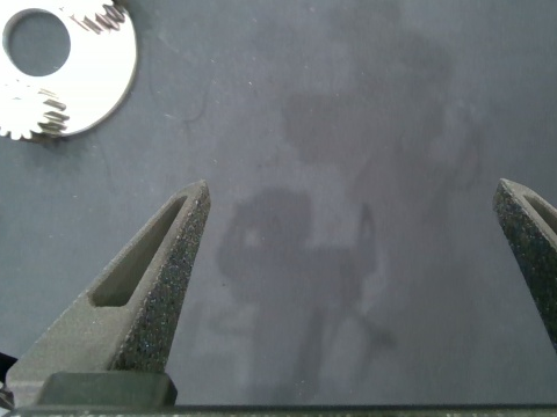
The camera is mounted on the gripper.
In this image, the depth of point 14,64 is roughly 0.306 metres.
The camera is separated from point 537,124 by 0.305 metres.
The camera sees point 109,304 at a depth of 0.086 metres.
